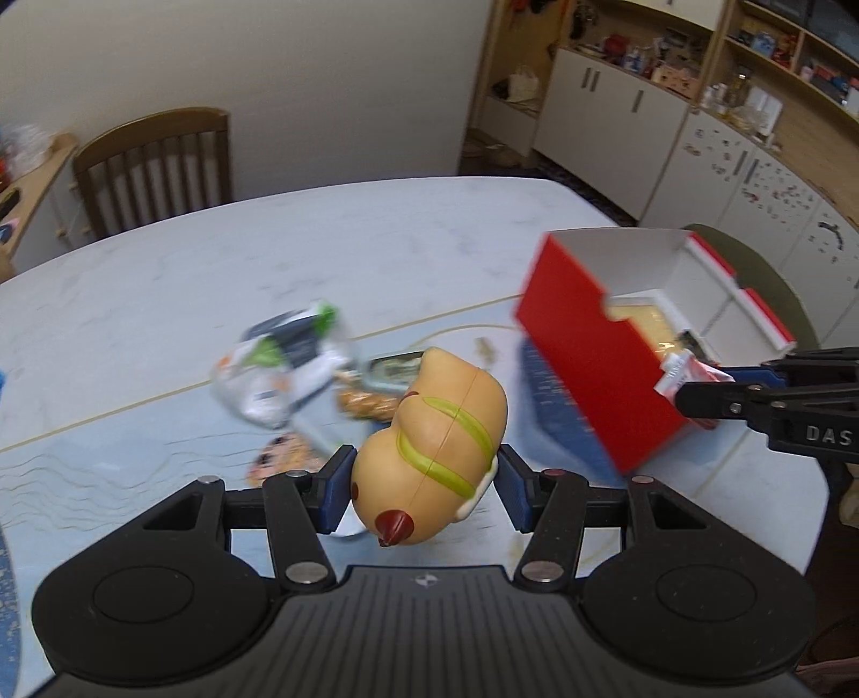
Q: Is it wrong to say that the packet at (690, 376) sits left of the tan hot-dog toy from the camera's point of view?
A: yes
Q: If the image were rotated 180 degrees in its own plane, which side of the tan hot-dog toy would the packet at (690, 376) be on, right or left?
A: left
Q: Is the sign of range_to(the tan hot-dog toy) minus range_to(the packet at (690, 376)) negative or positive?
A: negative
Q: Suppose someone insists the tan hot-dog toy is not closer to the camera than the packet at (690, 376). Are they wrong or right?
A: wrong
